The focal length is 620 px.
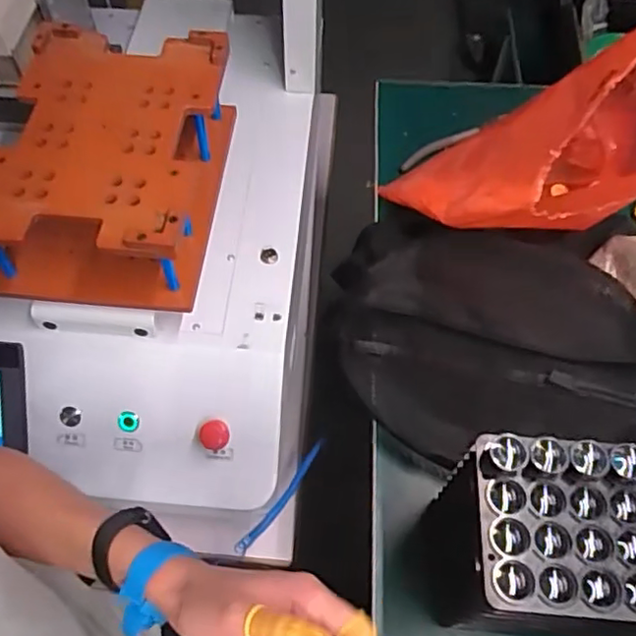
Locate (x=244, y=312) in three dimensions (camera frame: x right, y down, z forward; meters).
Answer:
(-0.074, -0.006, 0.617)

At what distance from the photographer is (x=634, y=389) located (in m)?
0.513

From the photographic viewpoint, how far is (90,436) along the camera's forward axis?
614 mm

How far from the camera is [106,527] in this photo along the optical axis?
1.366ft

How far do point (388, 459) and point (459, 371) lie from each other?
0.331 feet

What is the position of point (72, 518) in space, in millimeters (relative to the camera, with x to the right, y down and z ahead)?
(-173, 141, 426)

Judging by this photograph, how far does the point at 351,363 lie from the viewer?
0.557 m

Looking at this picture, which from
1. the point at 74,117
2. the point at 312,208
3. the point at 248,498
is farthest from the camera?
the point at 312,208

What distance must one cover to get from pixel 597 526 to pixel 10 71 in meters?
0.659

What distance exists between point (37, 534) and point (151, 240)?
9.08 inches

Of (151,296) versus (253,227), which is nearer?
(151,296)

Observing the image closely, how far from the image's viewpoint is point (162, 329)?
1.963ft

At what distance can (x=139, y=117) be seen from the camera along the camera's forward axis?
0.566 meters

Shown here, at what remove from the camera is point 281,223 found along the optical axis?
671 mm

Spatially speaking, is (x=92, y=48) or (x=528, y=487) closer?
(x=528, y=487)

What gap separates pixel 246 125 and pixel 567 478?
580 mm

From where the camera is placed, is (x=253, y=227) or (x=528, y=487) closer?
(x=528, y=487)

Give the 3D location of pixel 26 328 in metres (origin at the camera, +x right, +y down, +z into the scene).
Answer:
(-0.286, 0.011, 0.597)

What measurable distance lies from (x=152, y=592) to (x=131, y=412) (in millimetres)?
256

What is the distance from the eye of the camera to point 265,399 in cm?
60.4

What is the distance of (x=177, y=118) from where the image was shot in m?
0.570

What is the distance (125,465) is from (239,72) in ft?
1.683

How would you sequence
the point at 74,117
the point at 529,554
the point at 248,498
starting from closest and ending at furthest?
the point at 529,554 < the point at 74,117 < the point at 248,498
